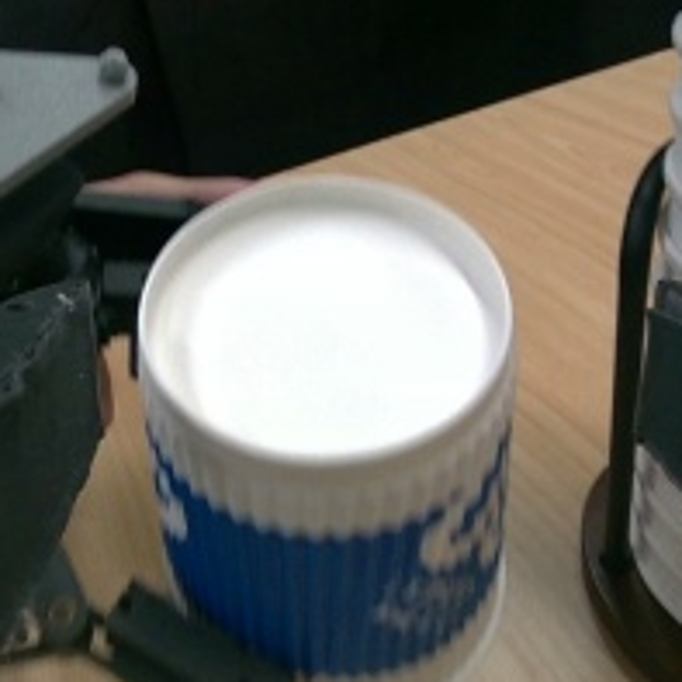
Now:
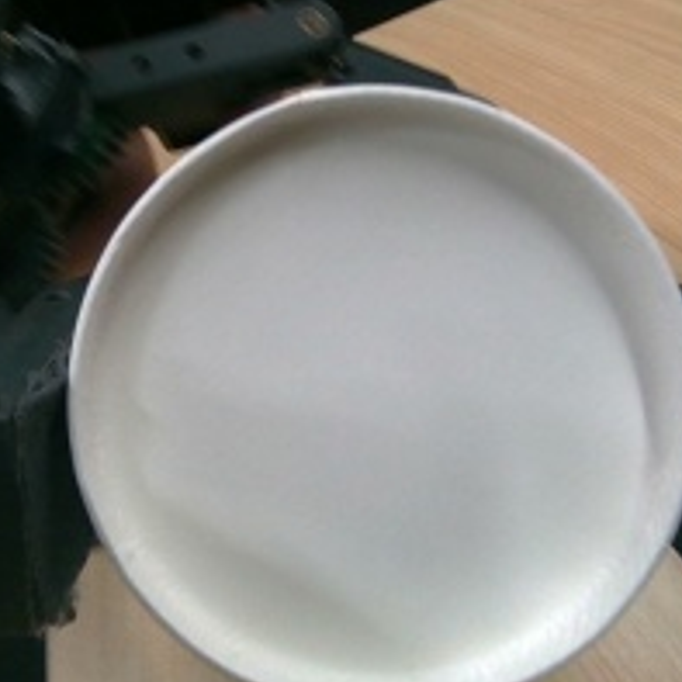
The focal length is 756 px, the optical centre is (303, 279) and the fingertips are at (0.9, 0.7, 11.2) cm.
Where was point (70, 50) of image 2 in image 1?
[96, 252]
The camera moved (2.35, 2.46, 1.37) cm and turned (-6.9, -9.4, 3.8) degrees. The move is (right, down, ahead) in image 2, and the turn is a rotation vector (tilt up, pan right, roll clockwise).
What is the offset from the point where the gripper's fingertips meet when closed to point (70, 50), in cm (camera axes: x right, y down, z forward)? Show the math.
Match in image 1: (96, 252)
Lens distortion: small
With the camera's turn undone = (96, 252) rotated by (6.9, 9.4, -3.8) degrees = (219, 172)
Shift in x = 219 − 70 = 149 px
Pixels from centre = 219 − 303 = -84 px
Depth = (focal length × move right − pixels from centre × move ahead) / shift = (756 × 2.35 − (-84) × 1.37) / 149 = (1776.6 − (-115.08)) / 149 = 1891.68 / 149 = 12.7 cm
Right of the camera = (x − centre x) × depth / focal length = (70 − 303) × 12.7 / 756 = -3.9 cm
Down from the camera = (y − centre y) × depth / focal length = (50 − 279) × 12.7 / 756 = -3.8 cm
Offset = (right, down, depth) − fingertips = (-3.9, -3.8, 12.7) − (0.9, 0.7, 11.2) = (-4.8, -4.5, 1.5) cm
If I closed now, would that point be between the fingertips? no
